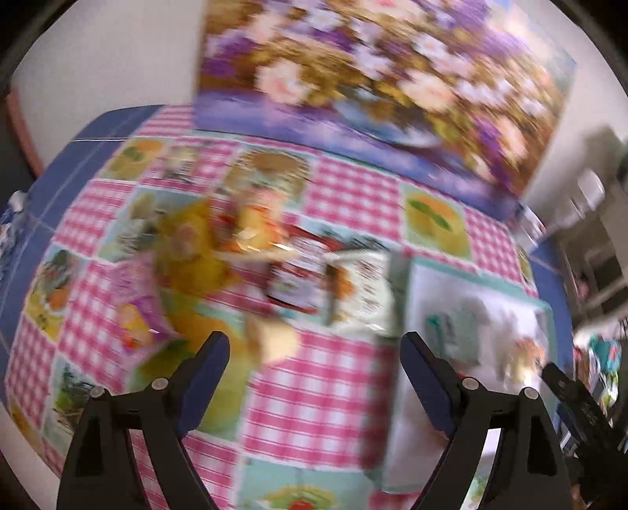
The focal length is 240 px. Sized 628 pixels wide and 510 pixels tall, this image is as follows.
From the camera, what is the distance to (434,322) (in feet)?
0.721

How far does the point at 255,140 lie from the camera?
33.2cm

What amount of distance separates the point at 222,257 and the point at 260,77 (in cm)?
28.1

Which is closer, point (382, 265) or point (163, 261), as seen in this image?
point (163, 261)

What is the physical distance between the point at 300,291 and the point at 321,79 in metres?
0.288

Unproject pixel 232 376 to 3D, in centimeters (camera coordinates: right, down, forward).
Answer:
(-6.9, 9.2, 18.5)

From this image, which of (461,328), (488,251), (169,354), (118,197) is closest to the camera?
(169,354)

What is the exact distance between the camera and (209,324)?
0.202 metres

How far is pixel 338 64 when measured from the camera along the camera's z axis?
0.238 metres

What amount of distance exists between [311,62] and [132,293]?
350mm

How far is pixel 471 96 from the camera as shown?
220mm

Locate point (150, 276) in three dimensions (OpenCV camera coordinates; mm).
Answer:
(-148, 7, 184)

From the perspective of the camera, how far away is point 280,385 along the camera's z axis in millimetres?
188

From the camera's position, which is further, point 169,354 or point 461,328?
point 461,328

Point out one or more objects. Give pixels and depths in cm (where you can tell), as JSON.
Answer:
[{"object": "white packet", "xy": [361, 290], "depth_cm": 22.0}, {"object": "flower painting", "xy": [377, 79], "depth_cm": 24.3}, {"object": "purple packet", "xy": [137, 310], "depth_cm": 16.2}, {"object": "red-and-white packet", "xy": [298, 279], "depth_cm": 21.0}, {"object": "tray", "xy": [538, 302]}]

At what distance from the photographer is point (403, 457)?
0.541 ft

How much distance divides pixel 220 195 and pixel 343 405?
0.267m

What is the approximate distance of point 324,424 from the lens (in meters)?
0.178
